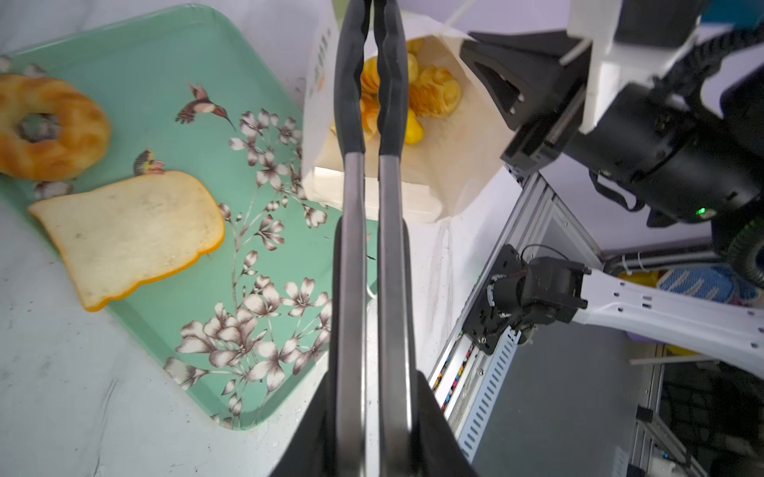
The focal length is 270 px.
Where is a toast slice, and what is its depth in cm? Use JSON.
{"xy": [131, 232], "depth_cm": 28.3}
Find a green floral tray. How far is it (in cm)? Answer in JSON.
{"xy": [232, 323], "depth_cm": 32.2}
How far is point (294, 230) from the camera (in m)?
0.372
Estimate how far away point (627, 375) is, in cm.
62.1
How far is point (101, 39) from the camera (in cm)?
31.7
